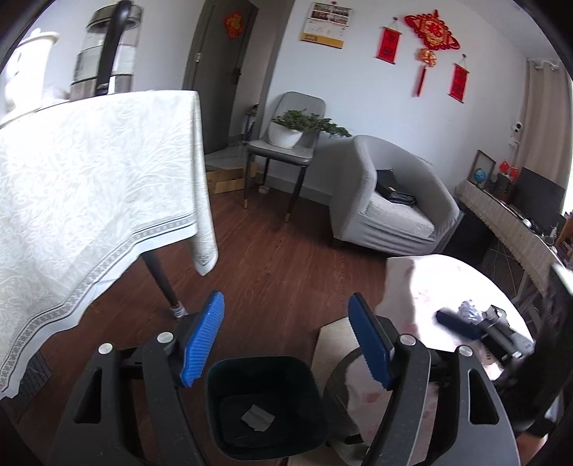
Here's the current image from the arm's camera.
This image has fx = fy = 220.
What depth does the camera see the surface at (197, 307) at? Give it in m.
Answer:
Approx. 0.772 meters
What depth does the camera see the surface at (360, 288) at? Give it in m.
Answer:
Approx. 1.065 meters
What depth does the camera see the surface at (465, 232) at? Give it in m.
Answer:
Approx. 1.287 meters
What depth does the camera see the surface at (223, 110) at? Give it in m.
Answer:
Approx. 2.235 meters
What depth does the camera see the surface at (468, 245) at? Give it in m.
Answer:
Approx. 1.315 meters
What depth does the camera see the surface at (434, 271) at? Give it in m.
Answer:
Approx. 0.380 meters
